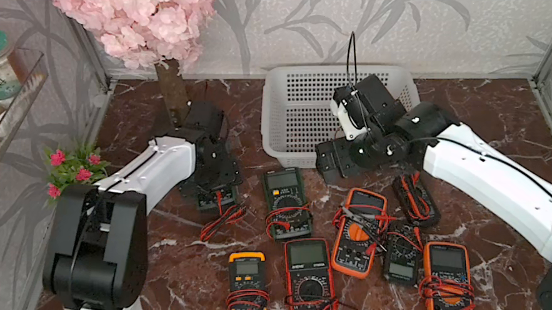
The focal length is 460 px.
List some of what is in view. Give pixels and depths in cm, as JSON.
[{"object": "orange Victor multimeter", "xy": [363, 214], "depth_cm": 91.6}, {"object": "orange multimeter", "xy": [447, 288], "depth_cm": 83.8}, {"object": "white plastic perforated basket", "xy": [296, 117], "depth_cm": 114.7}, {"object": "slim black multimeter with probes", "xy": [417, 202], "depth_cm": 95.0}, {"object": "yellow Aneng multimeter", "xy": [247, 294], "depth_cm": 82.7}, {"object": "small potted pink flowers", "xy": [70, 174], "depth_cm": 88.0}]
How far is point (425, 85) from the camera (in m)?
1.223
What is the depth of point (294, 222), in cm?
93.1
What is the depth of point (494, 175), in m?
0.523
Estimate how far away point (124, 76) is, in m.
1.269
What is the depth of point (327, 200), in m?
1.002
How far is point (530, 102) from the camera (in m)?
1.191
